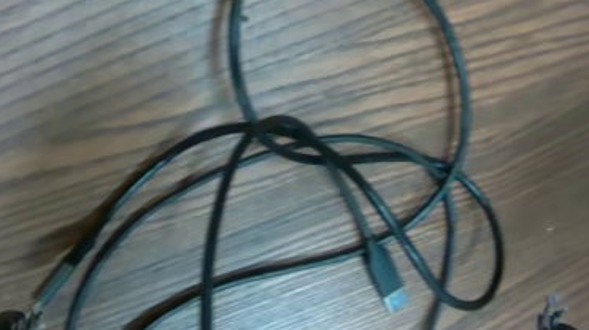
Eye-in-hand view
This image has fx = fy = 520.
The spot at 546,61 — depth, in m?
Around 0.290 m.
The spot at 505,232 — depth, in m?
Around 0.305 m.
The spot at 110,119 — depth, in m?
Around 0.240 m.
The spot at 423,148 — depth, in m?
Around 0.282 m.
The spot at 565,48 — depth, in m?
Around 0.291 m.
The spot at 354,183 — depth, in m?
Around 0.276 m.
